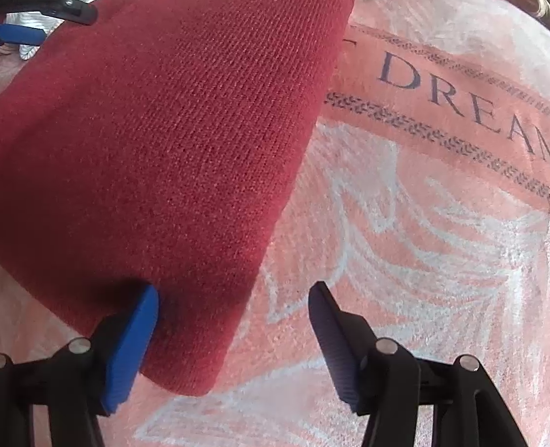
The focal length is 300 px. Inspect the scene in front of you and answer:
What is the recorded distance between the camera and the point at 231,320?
0.122m

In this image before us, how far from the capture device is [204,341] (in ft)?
0.380

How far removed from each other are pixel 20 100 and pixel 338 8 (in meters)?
0.213

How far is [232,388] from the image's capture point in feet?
0.438

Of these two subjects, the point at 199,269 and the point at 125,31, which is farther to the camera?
the point at 125,31

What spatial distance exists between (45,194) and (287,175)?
11.4 centimetres

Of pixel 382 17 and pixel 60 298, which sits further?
pixel 382 17

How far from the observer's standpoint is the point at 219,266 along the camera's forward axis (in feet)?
0.375

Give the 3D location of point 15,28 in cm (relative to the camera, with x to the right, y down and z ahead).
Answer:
(-22.1, -17.4, 14.6)

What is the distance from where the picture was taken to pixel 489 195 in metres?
0.158

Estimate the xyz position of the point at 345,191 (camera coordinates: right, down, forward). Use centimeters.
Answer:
(4.0, -1.8, 16.7)

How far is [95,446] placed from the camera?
0.129 ft

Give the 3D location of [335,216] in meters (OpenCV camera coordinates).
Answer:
(0.033, -0.004, 0.163)

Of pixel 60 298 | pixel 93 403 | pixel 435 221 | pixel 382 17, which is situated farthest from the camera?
pixel 382 17

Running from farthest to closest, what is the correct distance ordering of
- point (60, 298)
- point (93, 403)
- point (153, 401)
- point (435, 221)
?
point (435, 221), point (153, 401), point (60, 298), point (93, 403)

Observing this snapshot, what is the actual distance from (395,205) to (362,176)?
0.083 feet

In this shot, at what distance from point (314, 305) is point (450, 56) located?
249 mm

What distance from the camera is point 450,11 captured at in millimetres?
242

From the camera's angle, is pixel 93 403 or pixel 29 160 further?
pixel 29 160

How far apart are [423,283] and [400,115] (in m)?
0.109

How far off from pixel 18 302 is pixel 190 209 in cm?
15.5

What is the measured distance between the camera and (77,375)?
0.056 m

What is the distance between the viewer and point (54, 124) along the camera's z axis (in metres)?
0.119
